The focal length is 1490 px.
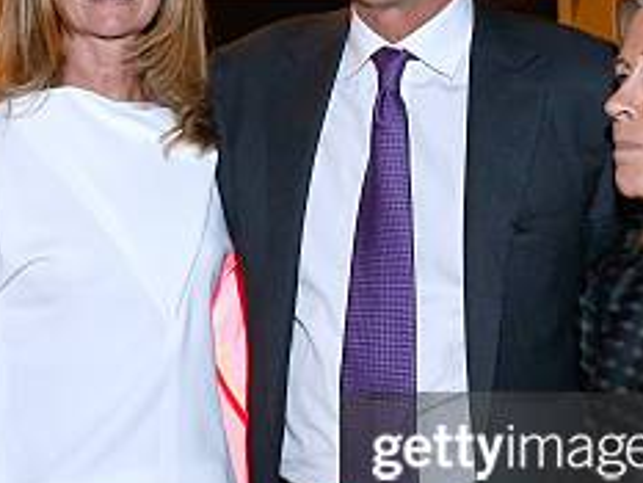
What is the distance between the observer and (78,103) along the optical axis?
2.09 metres

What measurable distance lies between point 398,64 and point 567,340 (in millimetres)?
474

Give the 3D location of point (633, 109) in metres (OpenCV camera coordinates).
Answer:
(0.38, -0.16, 1.90)

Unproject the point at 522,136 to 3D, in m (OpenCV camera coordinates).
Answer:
(0.28, -0.15, 2.17)

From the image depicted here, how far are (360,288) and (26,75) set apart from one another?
0.57 meters

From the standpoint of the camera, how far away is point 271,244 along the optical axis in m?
2.16

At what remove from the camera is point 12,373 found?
1995 millimetres

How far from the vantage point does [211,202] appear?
2179 mm

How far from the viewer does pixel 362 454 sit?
83.0 inches

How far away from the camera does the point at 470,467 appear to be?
213 centimetres

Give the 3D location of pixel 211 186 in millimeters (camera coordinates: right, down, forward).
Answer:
(-162, -81, 2185)

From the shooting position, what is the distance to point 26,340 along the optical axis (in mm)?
1989

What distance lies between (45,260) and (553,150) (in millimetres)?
738

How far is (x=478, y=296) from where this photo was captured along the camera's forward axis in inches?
82.8

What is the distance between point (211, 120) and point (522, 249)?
494 mm

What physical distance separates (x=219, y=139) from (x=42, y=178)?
298 mm

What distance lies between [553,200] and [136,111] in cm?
60

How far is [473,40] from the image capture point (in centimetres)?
225
